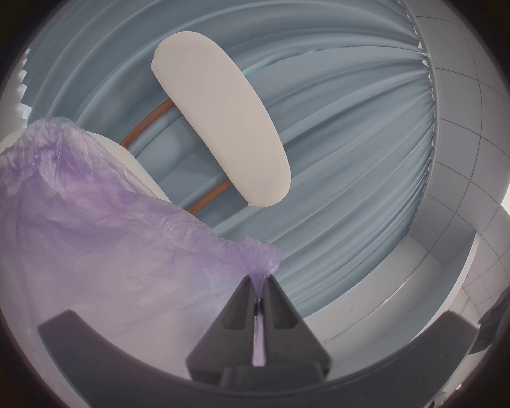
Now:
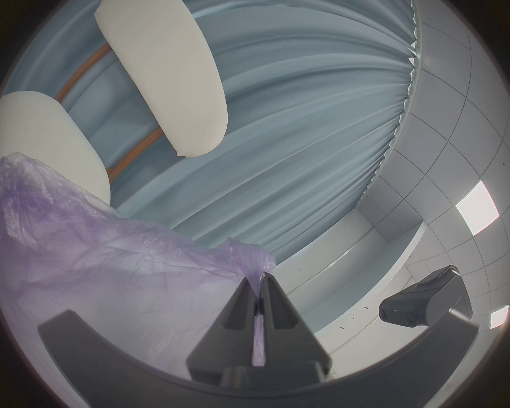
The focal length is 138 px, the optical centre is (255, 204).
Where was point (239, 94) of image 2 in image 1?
[292, 141]
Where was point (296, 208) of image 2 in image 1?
[350, 243]
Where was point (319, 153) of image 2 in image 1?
[368, 184]
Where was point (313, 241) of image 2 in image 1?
[367, 275]
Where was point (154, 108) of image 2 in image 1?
[223, 162]
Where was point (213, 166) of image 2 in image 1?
[272, 209]
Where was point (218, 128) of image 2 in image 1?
[284, 179]
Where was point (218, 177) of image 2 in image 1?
[277, 219]
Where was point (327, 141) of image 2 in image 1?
[374, 171]
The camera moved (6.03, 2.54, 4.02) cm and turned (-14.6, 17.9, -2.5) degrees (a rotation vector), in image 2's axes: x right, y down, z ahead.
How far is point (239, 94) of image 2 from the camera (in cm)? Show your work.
Match in image 1: (292, 141)
Lens distortion: too large to triangulate
Depth by eye ≈ 38.7 cm
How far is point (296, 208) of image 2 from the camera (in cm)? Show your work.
Match in image 1: (350, 243)
Lens distortion: too large to triangulate
Depth by eye ≈ 108.7 cm
